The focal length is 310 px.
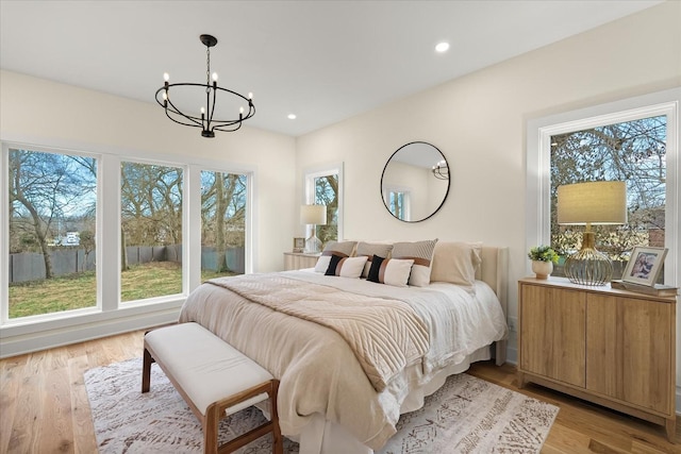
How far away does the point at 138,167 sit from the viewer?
3.93 metres

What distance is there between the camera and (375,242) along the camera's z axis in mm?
3477

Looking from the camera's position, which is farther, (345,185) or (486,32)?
(345,185)

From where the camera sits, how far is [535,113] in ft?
8.89

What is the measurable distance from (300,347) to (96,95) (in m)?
3.85

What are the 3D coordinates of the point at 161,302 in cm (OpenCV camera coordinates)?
(-233, 98, 398)

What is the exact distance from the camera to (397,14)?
2256 millimetres

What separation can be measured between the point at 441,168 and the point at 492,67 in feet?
3.46

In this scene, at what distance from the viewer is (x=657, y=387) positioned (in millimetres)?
1815

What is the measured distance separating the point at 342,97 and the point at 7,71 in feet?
11.1

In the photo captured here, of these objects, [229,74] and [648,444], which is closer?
[648,444]

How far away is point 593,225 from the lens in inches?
101

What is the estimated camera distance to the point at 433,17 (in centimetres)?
229

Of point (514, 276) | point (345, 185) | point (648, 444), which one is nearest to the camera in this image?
point (648, 444)

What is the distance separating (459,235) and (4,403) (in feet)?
13.0

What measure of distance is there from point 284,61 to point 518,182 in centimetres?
246

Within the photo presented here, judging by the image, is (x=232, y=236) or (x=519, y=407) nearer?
(x=519, y=407)

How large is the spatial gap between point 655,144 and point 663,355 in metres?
1.50

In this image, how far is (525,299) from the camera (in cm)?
236

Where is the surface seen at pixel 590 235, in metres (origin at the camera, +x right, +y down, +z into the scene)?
(1.83, 0.06, 2.24)

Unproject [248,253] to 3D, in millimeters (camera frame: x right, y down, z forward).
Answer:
(-1471, 425, 4898)

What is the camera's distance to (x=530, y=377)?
2.34 meters

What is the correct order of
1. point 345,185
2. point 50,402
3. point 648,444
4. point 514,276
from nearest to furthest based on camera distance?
point 648,444 → point 50,402 → point 514,276 → point 345,185
